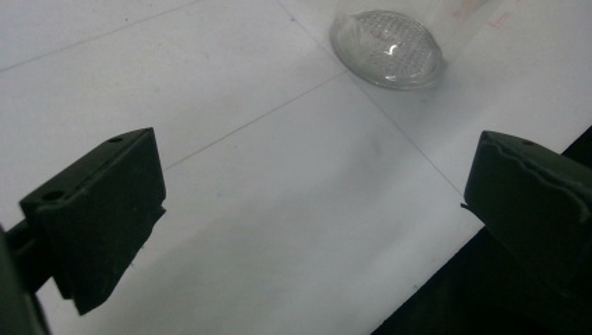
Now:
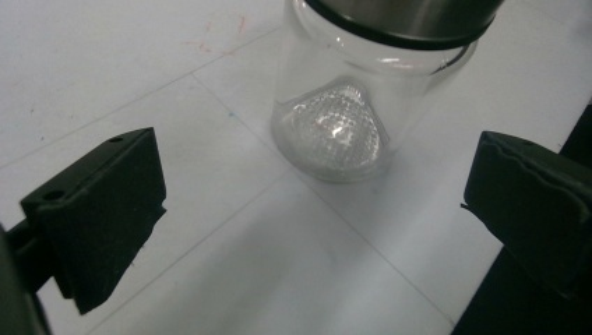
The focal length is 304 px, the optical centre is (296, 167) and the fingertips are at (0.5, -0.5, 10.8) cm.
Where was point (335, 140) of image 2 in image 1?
[390, 54]
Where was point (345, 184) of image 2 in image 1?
[396, 91]
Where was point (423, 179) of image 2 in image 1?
[473, 97]
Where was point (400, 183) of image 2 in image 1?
[449, 98]
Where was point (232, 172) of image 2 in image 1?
[290, 67]
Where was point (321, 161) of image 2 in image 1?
[375, 69]
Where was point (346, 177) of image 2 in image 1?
[399, 85]
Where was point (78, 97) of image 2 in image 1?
out of view
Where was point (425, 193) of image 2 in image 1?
[473, 109]
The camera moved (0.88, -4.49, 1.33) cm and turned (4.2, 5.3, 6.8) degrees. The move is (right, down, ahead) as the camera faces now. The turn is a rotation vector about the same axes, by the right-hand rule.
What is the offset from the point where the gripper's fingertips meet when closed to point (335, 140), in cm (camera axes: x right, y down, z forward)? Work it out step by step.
Match in image 1: (390, 54)
Lens distortion: small
Without the rotation = (390, 54) rotated by (-4.2, -5.3, -6.8) degrees = (346, 73)
Parallax in y = 73 - 140 = -67 px
Pixels from centre = 73 - 167 = -94 px
Depth = (focal length * move down - pixels from centre * move ahead) / parallax = (304 * (-4.49) - (-94) * 1.33) / (-67) = (-1364.96 - (-125.02)) / (-67) = -1239.94 / (-67) = 18.5 cm
Right of the camera = (x - centre x) * depth / focal length = (335 - 296) * 18.5 / 304 = 2.4 cm
Down from the camera = (y - centre y) * depth / focal length = (140 - 167) * 18.5 / 304 = -1.6 cm
Offset = (right, down, depth) - fingertips = (2.4, -1.6, 18.5) - (0.5, -0.5, 10.8) = (1.9, -1.1, 7.7) cm
Between the fingers? no
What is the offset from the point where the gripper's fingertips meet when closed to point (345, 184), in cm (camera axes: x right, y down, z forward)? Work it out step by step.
Match in image 1: (396, 91)
Lens distortion: small
Without the rotation = (396, 91) rotated by (-4.2, -5.3, -6.8) degrees = (356, 107)
Parallax in y = 107 - 184 = -77 px
Pixels from centre = 107 - 167 = -60 px
Depth = (focal length * move down - pixels from centre * move ahead) / parallax = (304 * (-4.49) - (-60) * 1.33) / (-77) = (-1364.96 - (-79.8)) / (-77) = -1285.16 / (-77) = 16.7 cm
Right of the camera = (x - centre x) * depth / focal length = (345 - 296) * 16.7 / 304 = 2.7 cm
Down from the camera = (y - centre y) * depth / focal length = (184 - 167) * 16.7 / 304 = 0.9 cm
Offset = (right, down, depth) - fingertips = (2.7, 0.9, 16.7) - (0.5, -0.5, 10.8) = (2.2, 1.4, 5.9) cm
Between the fingers? no
